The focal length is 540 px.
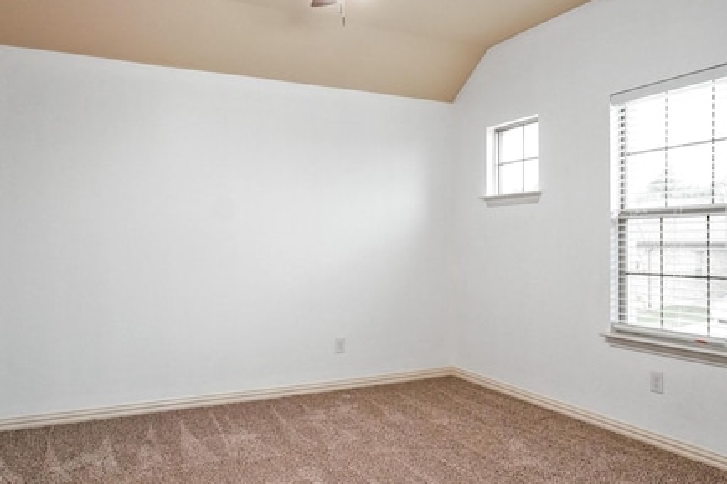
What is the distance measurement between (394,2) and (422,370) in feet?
9.81

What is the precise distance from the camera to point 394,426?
351 cm

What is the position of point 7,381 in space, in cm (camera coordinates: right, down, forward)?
(-225, 88, 343)

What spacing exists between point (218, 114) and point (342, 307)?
1.79 metres

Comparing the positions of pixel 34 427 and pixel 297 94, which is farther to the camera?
pixel 297 94

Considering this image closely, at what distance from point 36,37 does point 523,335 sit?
389 cm

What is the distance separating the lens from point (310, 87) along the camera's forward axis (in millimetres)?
4351

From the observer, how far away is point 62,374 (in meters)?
3.57

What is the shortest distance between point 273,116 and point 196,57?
70cm

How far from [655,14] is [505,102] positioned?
131 cm

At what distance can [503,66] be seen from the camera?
170 inches

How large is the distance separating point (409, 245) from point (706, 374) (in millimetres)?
2448

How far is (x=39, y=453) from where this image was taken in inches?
120

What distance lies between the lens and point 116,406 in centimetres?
370

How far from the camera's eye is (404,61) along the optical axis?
4300 millimetres

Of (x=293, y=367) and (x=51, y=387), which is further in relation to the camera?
(x=293, y=367)

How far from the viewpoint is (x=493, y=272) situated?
4.43 meters

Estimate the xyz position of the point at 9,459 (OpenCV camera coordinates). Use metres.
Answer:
(-1.91, 1.18, 2.94)

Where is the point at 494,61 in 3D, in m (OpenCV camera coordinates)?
(1.06, -1.46, 4.39)

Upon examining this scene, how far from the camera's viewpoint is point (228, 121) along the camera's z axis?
406cm
